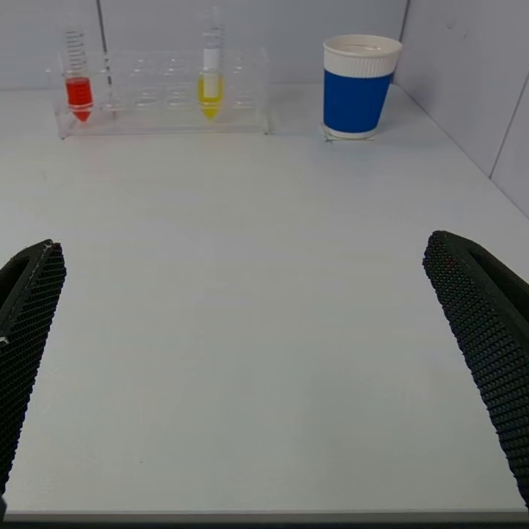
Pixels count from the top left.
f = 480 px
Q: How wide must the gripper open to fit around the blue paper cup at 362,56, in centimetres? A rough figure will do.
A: 6
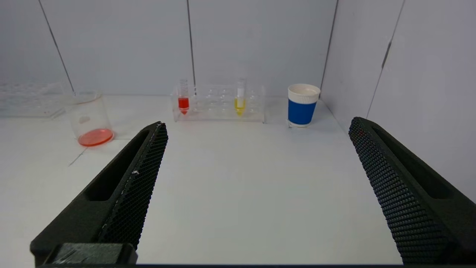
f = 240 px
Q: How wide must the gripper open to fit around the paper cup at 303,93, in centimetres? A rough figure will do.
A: 6
